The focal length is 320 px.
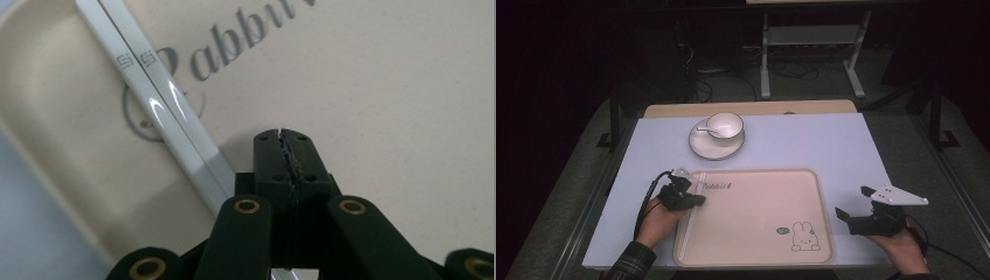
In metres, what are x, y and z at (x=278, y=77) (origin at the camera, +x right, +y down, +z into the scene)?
(0.013, -0.025, 0.128)

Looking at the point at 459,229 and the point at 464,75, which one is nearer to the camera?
the point at 459,229

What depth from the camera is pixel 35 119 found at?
107 mm

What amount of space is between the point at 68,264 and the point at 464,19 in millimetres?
199

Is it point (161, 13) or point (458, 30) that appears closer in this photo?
point (161, 13)

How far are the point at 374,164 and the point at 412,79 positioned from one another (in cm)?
4.6

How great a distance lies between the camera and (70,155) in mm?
107

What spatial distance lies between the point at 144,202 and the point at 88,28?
7.0 centimetres

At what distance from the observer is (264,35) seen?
132 millimetres

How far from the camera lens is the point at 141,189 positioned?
108 millimetres

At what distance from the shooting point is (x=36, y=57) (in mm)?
113

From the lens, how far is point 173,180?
111 mm

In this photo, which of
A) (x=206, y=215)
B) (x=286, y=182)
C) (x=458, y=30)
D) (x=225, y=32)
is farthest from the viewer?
(x=458, y=30)

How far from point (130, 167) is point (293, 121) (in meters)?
0.062

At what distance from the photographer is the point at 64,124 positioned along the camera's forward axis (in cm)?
11.0

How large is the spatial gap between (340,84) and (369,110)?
16 millimetres

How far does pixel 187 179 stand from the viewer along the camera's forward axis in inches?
4.39

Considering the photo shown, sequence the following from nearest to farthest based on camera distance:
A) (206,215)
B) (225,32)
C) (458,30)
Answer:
(206,215) → (225,32) → (458,30)

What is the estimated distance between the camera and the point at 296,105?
12.6 cm

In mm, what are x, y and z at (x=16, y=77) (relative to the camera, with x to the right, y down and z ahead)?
(-79, -21, 108)

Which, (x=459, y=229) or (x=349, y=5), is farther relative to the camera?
(x=349, y=5)

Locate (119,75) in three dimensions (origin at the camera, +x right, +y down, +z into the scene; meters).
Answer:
(-0.048, -0.024, 0.118)

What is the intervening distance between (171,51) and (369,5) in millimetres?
95
